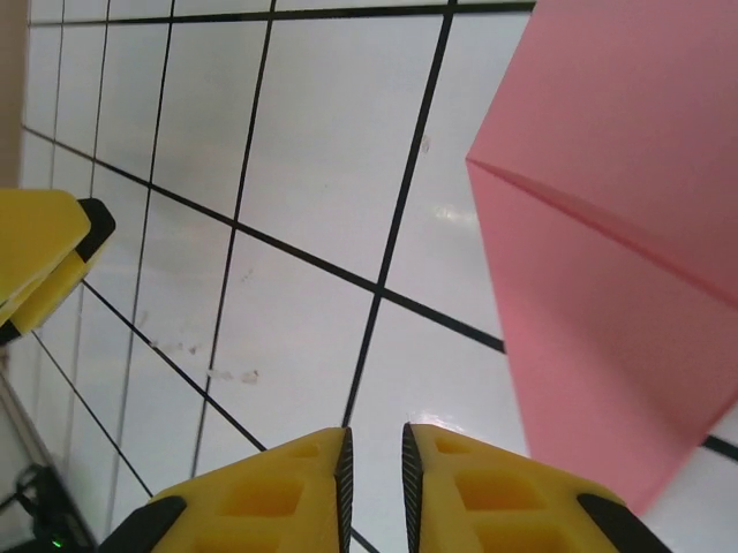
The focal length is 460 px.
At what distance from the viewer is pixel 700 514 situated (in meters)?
0.112

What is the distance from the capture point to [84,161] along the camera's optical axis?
368mm

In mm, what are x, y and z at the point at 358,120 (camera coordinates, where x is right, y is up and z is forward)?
(-4, 63, 179)

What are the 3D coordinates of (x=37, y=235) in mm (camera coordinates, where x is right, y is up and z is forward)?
(-99, 14, 135)

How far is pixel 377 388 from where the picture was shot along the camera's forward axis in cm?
17.7

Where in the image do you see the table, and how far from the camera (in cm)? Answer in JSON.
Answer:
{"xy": [313, 172], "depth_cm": 19.6}

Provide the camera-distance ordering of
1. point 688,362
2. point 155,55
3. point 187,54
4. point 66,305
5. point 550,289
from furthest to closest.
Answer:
1. point 66,305
2. point 155,55
3. point 187,54
4. point 550,289
5. point 688,362

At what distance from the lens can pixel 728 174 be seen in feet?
0.348

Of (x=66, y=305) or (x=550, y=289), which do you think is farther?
(x=66, y=305)

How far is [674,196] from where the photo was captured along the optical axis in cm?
11.3

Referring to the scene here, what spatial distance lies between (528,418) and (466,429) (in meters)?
0.023

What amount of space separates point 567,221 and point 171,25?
0.265 meters

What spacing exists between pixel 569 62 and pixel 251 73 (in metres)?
0.153

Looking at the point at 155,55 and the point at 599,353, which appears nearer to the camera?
the point at 599,353

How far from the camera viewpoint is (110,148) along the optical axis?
1.094 feet

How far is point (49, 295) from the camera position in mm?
194

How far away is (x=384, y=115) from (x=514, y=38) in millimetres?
52

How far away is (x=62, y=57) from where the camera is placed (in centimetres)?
39.5
